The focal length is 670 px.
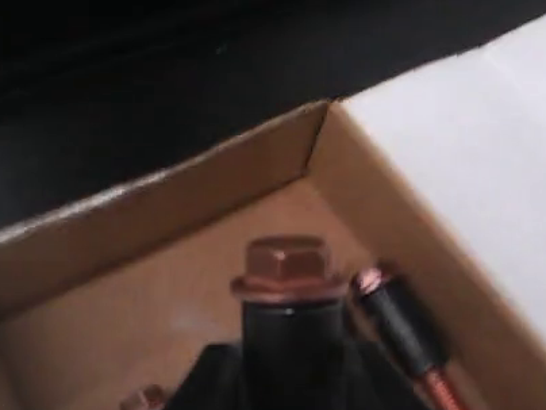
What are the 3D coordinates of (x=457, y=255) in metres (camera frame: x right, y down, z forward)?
(0.063, 0.017, 0.229)

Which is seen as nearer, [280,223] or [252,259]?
[252,259]

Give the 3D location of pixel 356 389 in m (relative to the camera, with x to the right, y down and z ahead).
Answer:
(0.012, 0.027, 0.097)

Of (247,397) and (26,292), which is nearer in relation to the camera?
(247,397)

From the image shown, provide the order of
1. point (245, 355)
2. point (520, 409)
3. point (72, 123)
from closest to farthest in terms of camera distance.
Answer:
point (245, 355) → point (520, 409) → point (72, 123)

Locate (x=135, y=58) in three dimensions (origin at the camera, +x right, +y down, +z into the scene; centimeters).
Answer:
(-6.5, -6.9, 31.8)

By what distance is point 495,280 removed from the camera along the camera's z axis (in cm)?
28.0

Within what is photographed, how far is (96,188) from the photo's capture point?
0.28 m

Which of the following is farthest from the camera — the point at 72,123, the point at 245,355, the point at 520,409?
the point at 72,123

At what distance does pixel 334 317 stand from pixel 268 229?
17.4 centimetres

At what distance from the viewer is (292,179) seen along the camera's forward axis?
11.36 inches

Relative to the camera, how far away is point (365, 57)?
1.108 feet

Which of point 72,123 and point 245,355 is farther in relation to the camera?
point 72,123

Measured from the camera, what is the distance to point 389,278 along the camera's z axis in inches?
10.17

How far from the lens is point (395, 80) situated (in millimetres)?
329

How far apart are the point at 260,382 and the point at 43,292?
164 mm

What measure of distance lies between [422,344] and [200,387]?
0.16 metres

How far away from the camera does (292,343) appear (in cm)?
10.2

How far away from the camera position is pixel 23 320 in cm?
24.9

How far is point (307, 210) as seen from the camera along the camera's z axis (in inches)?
11.24

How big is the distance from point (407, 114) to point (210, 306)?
0.447 feet

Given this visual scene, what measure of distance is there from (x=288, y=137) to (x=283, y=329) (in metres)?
0.16

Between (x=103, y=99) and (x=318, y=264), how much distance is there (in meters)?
0.22
